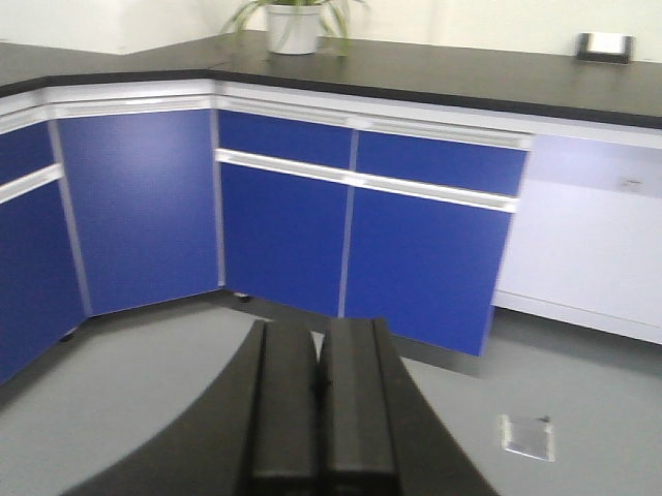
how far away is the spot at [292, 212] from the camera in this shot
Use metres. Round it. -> 1.4 metres
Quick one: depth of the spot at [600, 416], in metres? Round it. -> 1.3 metres
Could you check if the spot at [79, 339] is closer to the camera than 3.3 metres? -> yes
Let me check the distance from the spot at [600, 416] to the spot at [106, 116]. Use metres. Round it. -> 1.4 metres
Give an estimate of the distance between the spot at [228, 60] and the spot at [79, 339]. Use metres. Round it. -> 0.9 metres
